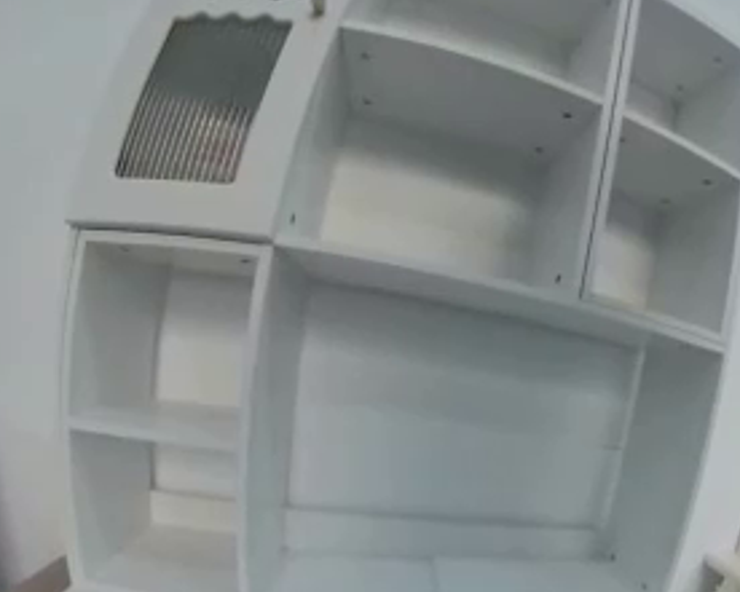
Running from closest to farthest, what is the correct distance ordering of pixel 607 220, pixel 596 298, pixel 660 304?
pixel 596 298
pixel 660 304
pixel 607 220

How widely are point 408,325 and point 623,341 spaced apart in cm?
41.9

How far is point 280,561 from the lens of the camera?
25.42 inches

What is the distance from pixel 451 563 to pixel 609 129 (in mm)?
802

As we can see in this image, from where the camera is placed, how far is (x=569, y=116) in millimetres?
615

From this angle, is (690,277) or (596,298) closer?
(596,298)

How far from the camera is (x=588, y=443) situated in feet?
2.337

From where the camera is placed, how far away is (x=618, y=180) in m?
0.725

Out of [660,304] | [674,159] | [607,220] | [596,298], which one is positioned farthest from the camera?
[607,220]

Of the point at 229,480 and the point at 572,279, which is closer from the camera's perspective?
the point at 572,279

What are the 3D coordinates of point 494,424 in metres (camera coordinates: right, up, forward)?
(0.231, -0.241, 0.731)

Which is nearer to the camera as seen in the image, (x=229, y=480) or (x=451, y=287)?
(x=451, y=287)

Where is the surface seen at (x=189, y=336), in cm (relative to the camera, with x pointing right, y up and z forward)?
(-32.5, -5.7, 77.0)

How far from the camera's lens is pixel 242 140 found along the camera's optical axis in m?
0.559

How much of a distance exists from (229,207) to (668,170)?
2.253ft

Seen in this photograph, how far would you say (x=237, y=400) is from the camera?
0.751 m

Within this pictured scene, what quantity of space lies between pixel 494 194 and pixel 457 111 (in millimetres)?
169

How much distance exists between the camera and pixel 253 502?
525 mm

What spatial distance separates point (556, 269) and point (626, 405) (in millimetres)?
388

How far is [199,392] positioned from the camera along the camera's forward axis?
29.79 inches

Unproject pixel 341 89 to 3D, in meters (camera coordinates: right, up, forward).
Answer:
(-0.059, 0.329, 0.693)

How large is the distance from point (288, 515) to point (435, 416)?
33.5 cm

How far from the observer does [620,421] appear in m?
0.714
